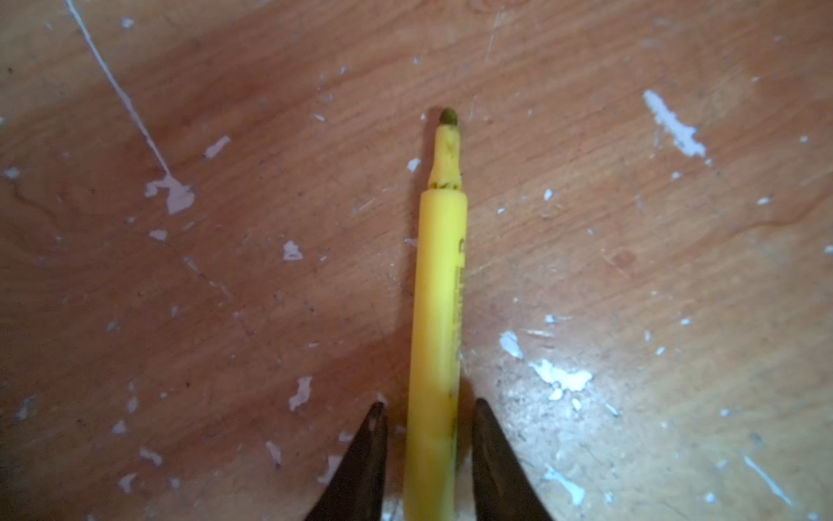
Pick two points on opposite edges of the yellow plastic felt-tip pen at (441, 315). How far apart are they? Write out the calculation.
Actual span ~ 1.5 cm
Opposite edges: (413, 314), (461, 316)
Apparent span = sqrt((461 - 413)**2 + (316 - 314)**2) = 48 px
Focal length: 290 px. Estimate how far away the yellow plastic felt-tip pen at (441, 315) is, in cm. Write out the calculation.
Distance = focal length * actual span / apparent span = 290 * 1.5 / 48 = 9.1 cm
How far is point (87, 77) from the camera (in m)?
0.103
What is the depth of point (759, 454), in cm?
9.8
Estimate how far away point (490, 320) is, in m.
0.100
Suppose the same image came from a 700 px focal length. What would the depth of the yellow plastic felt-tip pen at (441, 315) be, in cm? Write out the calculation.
Distance = focal length * actual span / apparent span = 700 * 1.5 / 48 = 21.9 cm
